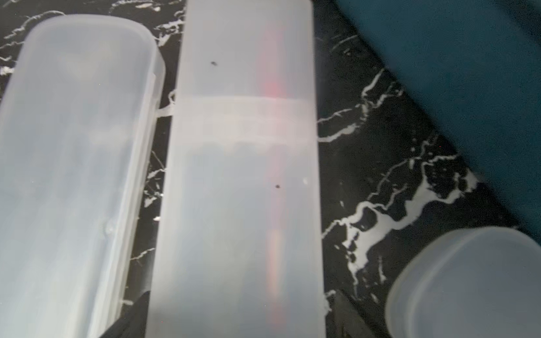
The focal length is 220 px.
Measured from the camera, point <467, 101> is 11.1 cm away.
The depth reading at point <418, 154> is 13.5 cm.
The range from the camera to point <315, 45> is 14.7 cm.
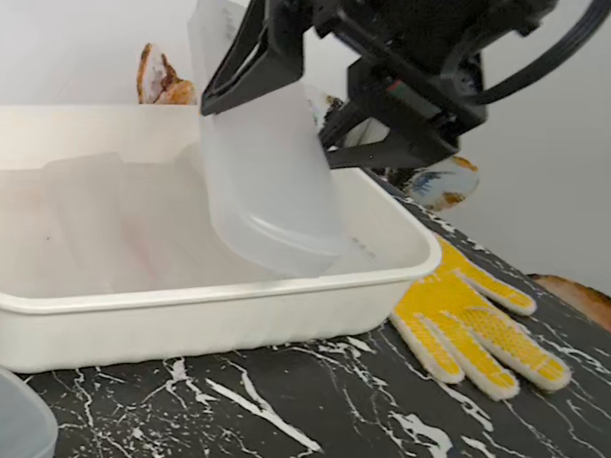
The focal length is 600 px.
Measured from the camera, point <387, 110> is 31.0 cm away.
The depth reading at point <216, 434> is 36.5 cm.
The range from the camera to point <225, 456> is 35.3 cm.
